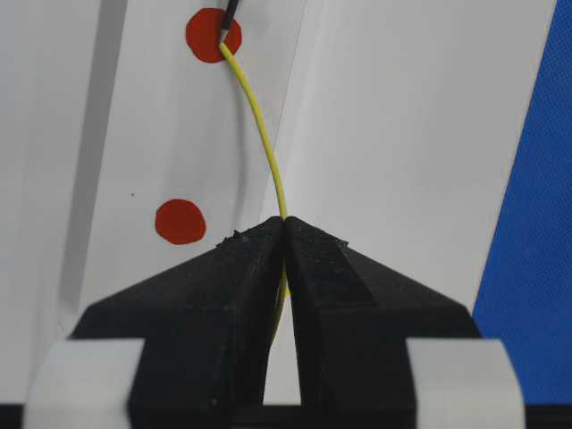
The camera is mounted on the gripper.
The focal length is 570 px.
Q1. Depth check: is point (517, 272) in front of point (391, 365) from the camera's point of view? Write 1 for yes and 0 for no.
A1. 0

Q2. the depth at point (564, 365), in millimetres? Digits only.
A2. 235

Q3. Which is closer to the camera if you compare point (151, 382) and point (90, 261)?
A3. point (151, 382)

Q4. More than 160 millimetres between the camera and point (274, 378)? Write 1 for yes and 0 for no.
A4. 1

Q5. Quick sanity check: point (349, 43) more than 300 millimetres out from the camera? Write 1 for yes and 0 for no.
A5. 0

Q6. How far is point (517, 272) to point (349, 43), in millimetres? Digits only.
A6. 114

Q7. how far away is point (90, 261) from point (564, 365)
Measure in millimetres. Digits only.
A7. 194

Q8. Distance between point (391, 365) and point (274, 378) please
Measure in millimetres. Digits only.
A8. 161

